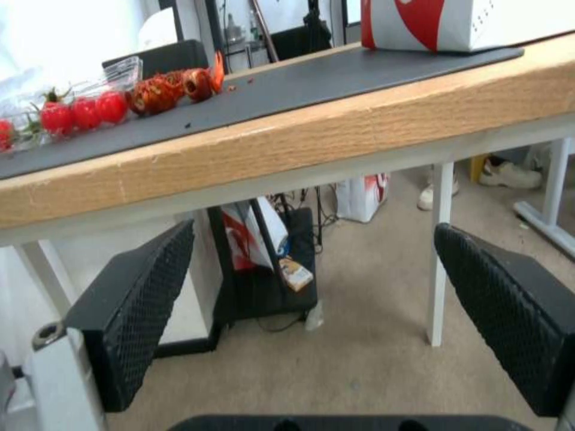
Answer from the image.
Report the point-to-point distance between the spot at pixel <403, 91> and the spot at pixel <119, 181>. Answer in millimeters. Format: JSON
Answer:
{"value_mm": 184}
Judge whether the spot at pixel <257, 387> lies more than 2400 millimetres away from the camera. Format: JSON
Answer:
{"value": false}
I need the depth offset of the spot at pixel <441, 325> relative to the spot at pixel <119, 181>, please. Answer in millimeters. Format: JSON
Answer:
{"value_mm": 785}
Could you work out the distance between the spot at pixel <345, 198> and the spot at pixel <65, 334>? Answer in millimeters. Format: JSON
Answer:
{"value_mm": 1675}
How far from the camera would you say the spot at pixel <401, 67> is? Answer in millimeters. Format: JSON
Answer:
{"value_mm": 244}
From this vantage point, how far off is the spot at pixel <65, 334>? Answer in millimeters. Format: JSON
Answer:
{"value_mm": 68}
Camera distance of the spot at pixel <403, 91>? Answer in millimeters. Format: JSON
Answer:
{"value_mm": 178}
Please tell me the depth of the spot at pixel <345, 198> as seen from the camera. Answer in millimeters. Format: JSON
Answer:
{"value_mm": 1697}
